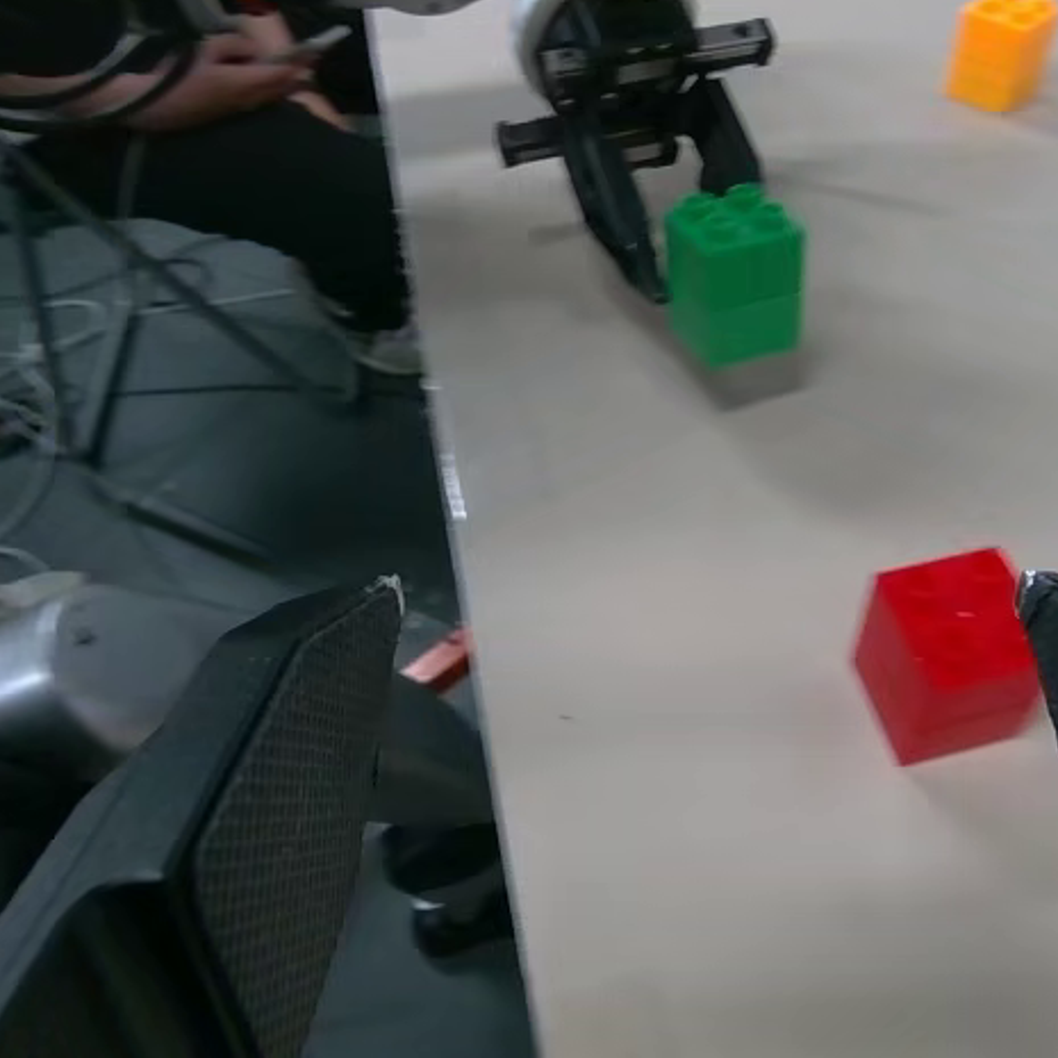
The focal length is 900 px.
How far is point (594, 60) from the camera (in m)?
0.280
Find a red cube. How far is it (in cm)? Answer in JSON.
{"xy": [943, 654], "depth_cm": 18.5}
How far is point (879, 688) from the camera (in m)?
0.204
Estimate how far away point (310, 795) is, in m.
0.073
